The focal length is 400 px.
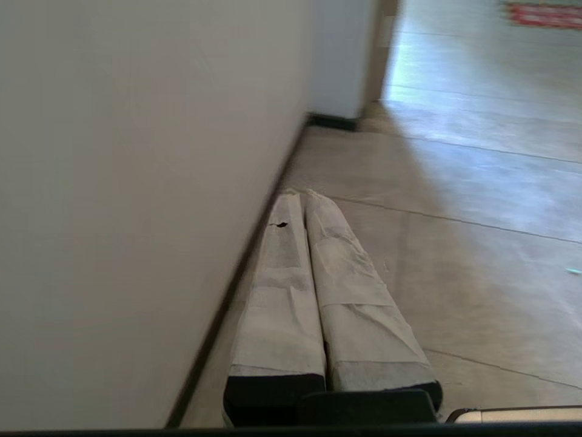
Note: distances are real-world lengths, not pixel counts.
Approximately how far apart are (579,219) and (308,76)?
0.868 m

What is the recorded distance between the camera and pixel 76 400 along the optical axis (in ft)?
1.366

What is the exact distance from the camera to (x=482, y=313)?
0.897m

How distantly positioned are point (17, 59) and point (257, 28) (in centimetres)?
54.7

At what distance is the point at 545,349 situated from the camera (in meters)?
0.839

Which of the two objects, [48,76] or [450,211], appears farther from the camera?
[450,211]

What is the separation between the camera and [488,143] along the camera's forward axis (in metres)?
1.365

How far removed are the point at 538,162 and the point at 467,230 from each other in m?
0.435

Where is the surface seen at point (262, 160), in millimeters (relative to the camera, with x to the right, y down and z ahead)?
(-71, -139, 955)

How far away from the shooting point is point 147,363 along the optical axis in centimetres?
56.6

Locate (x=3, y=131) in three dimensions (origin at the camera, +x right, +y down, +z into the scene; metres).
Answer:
(-0.208, -0.063, 0.275)

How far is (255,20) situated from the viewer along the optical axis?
2.404 ft

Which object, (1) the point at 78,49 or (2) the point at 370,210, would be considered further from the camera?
(2) the point at 370,210

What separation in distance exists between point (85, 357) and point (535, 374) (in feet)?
2.687

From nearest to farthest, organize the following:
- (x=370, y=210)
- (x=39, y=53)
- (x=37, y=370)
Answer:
(x=39, y=53)
(x=37, y=370)
(x=370, y=210)

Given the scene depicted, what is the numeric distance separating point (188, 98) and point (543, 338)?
0.851 meters

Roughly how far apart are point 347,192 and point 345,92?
0.375 meters

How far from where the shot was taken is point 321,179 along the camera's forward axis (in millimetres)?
1219

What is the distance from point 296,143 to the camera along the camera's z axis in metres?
1.309

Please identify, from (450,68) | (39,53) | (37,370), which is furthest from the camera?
(450,68)

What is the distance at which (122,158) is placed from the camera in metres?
0.412

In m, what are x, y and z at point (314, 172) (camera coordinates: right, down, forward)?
(0.072, -0.144, 1.248)

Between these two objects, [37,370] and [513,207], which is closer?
[37,370]
